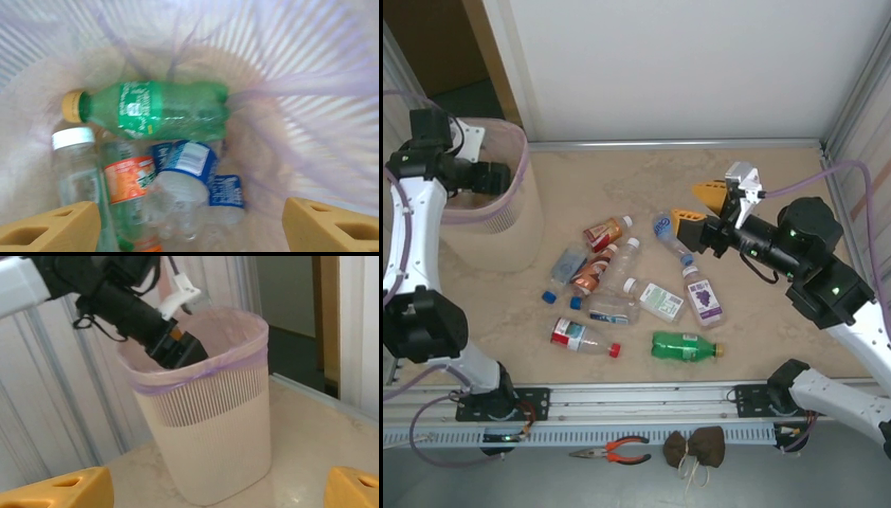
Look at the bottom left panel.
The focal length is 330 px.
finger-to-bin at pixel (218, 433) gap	0.45m
